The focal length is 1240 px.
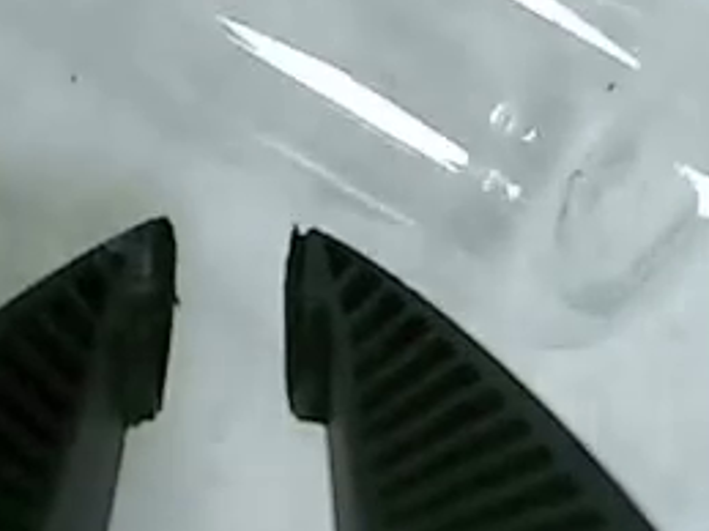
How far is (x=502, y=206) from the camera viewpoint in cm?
15.9

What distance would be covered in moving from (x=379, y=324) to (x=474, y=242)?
0.039 m

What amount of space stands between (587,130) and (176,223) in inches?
2.15

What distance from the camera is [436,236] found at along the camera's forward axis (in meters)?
0.157

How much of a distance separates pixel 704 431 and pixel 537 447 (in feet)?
0.222

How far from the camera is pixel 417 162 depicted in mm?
156

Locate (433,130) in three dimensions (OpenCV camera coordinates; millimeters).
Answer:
(10, -17, 157)

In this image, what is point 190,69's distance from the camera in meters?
0.147

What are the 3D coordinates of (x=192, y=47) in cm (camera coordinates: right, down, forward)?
(-1.9, -2.6, 14.7)

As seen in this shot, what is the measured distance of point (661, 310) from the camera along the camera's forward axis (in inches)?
6.49

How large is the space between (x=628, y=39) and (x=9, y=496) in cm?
10.3

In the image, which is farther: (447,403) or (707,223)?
(707,223)

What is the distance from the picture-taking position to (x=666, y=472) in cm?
16.4

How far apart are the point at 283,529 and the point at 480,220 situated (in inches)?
1.76

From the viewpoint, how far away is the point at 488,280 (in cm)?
15.9

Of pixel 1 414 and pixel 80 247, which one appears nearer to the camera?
pixel 1 414

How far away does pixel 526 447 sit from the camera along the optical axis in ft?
0.344

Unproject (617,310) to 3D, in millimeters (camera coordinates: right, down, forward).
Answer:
(33, 5, 164)

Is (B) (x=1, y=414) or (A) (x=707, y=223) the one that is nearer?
(B) (x=1, y=414)

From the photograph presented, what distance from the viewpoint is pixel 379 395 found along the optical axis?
0.366 ft

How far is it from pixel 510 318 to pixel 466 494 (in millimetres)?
63
